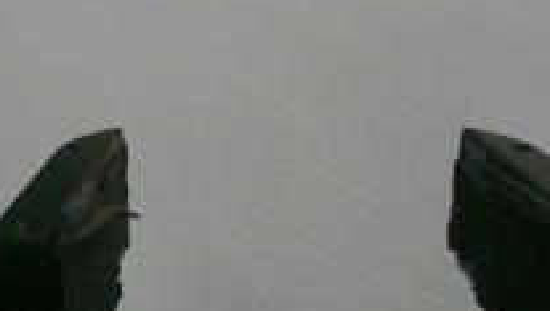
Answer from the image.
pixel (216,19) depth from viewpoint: 24.9 cm
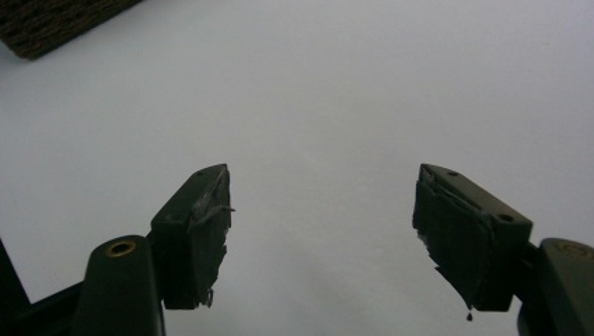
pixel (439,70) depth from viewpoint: 25.7 cm
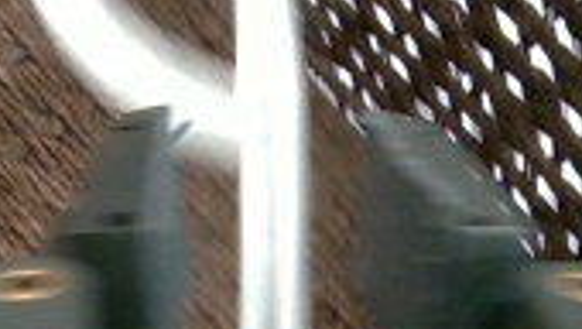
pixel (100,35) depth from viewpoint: 23.6 cm
